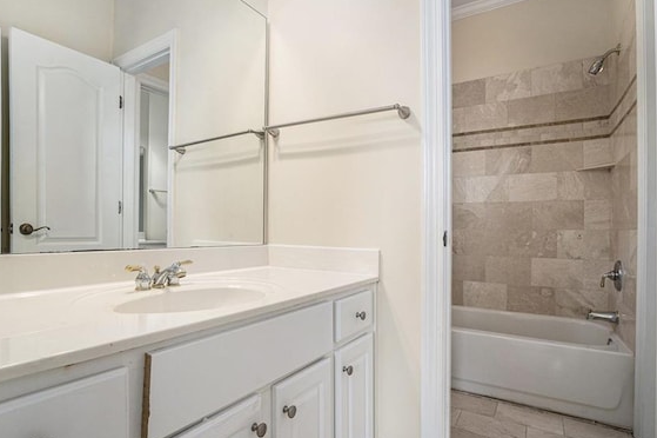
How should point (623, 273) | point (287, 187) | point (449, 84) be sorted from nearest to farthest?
1. point (449, 84)
2. point (287, 187)
3. point (623, 273)

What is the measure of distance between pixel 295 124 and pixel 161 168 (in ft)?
2.00

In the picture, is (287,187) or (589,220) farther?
(589,220)

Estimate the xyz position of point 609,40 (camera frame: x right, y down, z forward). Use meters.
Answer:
(1.81, -1.15, 2.23)

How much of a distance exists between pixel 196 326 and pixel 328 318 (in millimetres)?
496

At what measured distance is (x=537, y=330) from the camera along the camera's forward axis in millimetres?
2376

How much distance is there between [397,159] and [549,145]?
170 centimetres

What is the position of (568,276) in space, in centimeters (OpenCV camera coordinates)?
(164, 39, 234)

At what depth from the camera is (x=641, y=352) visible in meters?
1.66

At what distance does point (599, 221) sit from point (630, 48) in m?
1.03

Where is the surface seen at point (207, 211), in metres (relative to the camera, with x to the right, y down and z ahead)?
(-0.53, -0.03, 1.47)

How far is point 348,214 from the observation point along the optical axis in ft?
4.79

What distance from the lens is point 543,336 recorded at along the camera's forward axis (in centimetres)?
235

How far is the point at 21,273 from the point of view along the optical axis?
906mm

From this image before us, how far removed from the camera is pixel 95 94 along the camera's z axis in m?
1.07

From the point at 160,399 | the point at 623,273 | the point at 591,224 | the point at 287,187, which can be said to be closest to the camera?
the point at 160,399

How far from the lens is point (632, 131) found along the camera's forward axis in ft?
5.77

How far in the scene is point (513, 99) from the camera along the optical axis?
254 centimetres

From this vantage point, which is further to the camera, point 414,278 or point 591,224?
point 591,224

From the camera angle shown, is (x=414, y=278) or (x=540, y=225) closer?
(x=414, y=278)

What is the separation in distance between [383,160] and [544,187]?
1.68 metres

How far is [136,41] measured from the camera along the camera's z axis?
118cm

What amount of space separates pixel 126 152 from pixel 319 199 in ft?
2.54
